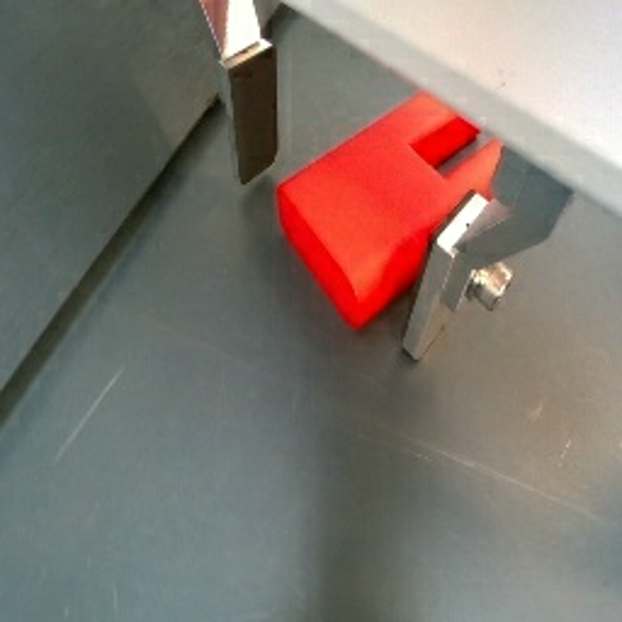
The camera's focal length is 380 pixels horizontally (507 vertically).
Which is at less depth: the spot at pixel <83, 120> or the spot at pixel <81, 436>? The spot at pixel <81, 436>.
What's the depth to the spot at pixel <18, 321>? 5.2 inches.
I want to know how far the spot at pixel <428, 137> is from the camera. 6.1 inches.
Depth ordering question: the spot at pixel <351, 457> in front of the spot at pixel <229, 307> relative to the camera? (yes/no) Yes.
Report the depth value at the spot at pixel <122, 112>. 6.4 inches.
